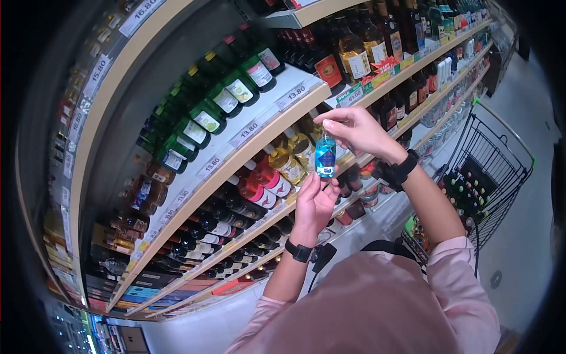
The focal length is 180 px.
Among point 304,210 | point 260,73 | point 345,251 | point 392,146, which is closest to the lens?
point 392,146

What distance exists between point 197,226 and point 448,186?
1.32 meters

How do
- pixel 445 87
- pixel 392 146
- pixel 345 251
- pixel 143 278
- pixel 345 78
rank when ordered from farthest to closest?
pixel 345 251 > pixel 143 278 > pixel 445 87 > pixel 345 78 > pixel 392 146

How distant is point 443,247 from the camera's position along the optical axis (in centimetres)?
22.8

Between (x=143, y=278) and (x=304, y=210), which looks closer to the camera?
(x=304, y=210)

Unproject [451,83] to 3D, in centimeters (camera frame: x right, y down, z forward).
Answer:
(94.4, -59.9, 61.9)

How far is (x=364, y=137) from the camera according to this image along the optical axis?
10.61 inches

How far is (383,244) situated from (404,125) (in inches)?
22.67

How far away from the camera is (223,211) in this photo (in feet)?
2.19

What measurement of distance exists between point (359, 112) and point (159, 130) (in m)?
0.59

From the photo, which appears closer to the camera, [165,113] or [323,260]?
[323,260]

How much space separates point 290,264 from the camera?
0.38 m

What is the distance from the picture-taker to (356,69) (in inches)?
17.35

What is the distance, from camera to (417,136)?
3.275 ft

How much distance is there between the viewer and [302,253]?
36.6 cm

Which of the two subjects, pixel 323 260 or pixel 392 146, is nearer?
pixel 392 146

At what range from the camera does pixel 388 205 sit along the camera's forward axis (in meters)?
1.36

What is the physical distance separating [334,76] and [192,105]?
17.49 inches

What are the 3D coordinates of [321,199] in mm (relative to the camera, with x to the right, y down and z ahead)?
(67, 30, 396)

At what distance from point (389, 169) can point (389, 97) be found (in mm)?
491

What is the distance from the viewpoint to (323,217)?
379 mm

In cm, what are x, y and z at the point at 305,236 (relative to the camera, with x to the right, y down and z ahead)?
(3.2, 10.6, 36.9)

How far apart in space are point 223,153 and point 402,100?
767mm
